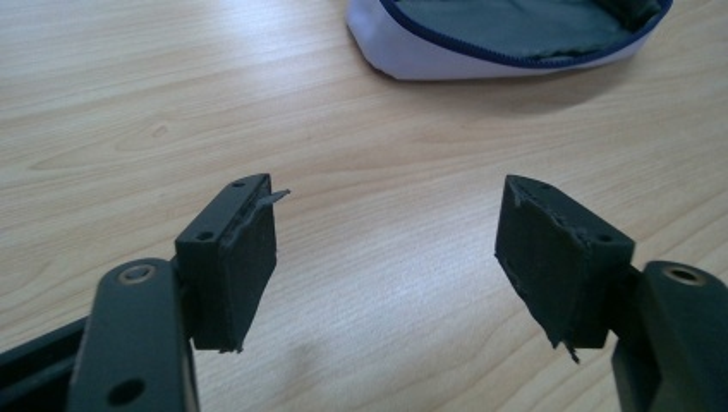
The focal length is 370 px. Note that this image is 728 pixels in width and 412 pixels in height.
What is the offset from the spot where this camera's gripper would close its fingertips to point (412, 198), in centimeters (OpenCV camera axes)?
(1.5, -0.6, 8.2)

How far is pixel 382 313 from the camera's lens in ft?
0.523

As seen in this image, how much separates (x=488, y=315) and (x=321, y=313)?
0.237 ft

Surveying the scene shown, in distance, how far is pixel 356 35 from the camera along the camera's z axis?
253mm

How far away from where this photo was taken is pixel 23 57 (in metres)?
0.233

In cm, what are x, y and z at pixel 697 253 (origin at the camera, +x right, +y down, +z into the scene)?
(17.0, 2.4, 18.8)

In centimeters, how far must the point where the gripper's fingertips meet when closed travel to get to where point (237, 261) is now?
5.0

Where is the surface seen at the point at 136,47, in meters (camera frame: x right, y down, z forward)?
(-0.152, -0.106, 0.247)

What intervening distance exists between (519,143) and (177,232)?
193 millimetres

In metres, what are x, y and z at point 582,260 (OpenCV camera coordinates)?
(0.043, 0.011, 0.073)

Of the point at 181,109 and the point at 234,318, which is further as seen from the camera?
the point at 181,109

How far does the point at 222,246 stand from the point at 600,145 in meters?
0.234

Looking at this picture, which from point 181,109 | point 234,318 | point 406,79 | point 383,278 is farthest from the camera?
point 406,79

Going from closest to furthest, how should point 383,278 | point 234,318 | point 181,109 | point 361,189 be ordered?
point 234,318 < point 383,278 < point 361,189 < point 181,109

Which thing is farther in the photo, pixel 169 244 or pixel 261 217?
pixel 169 244

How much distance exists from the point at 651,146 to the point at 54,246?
32.7 cm

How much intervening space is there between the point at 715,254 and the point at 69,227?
31.5cm

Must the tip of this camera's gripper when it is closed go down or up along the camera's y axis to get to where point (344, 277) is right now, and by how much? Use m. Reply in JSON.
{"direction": "down", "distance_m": 0.030}

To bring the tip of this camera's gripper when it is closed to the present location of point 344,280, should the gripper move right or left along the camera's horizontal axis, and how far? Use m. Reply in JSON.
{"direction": "left", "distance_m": 0.019}

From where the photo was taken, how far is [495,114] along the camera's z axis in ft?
0.769

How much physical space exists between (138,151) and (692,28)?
431 millimetres

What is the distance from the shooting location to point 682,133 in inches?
9.36

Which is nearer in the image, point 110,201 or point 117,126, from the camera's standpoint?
point 110,201

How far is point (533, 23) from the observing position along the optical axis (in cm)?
28.2

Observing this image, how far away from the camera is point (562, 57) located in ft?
0.785

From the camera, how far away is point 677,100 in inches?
10.07

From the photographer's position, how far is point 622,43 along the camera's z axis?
9.38 inches
